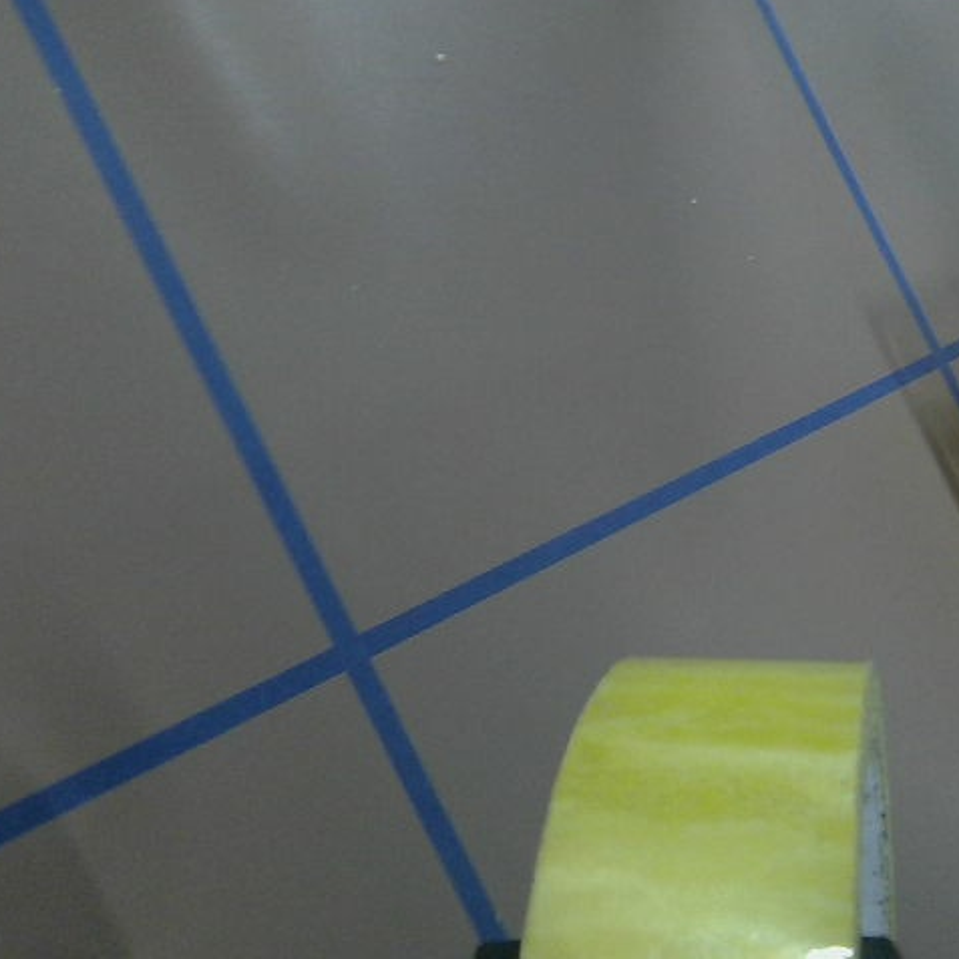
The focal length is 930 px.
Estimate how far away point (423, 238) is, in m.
0.412
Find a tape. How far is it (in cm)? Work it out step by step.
Location: (716, 787)
Opposite edges: (549, 809), (885, 809)
Size in pixels = 885 - 549 = 336 px
Physical size ≈ 6.0 cm
Distance = focal length × physical size / size in pixels = 930 × 6.0 / 336 = 16.6 cm
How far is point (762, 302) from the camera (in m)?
0.510
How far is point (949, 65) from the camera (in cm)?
66.3
